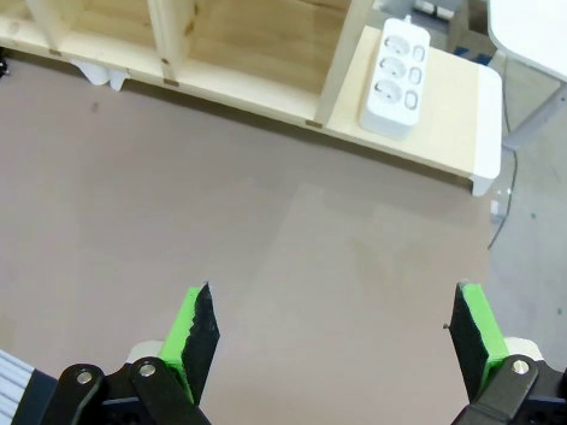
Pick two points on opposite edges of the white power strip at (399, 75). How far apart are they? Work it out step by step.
Physical span ~ 6.9 cm
Edges: (374, 69), (424, 82)
Apparent span = sqrt((424 - 374)**2 + (82 - 69)**2) = 52 px
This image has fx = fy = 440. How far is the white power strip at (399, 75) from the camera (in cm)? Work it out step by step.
Distance from the camera = focal length * physical span / apparent span = 440 * 6.9 / 52 = 58.4 cm
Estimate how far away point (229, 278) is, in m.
0.51
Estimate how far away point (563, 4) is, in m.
0.89
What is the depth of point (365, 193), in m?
0.58
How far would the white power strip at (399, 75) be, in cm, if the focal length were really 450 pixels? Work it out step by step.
Distance from the camera = focal length * physical span / apparent span = 450 * 6.9 / 52 = 59.7 cm
